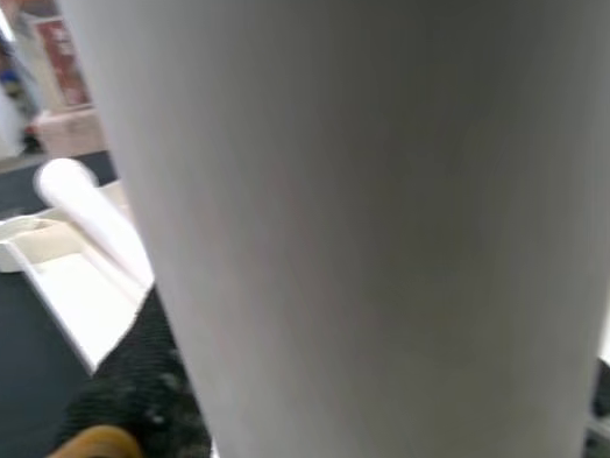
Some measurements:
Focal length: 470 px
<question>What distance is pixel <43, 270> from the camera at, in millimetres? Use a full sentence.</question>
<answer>Measured from the camera, pixel <43, 270> is 401 millimetres away.</answer>
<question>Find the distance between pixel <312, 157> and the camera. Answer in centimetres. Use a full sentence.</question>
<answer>The camera is separated from pixel <312, 157> by 5 centimetres.</answer>
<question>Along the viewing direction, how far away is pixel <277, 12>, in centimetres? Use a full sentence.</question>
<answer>The camera sees pixel <277, 12> at a depth of 4 centimetres.</answer>
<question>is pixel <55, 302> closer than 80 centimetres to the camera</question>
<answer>yes</answer>
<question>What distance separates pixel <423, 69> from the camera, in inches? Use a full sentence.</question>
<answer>Relative to the camera, pixel <423, 69> sits at a depth of 2 inches.</answer>
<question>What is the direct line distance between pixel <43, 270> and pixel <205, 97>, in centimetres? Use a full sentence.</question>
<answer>Taking depth into account, pixel <43, 270> and pixel <205, 97> are 42 centimetres apart.</answer>
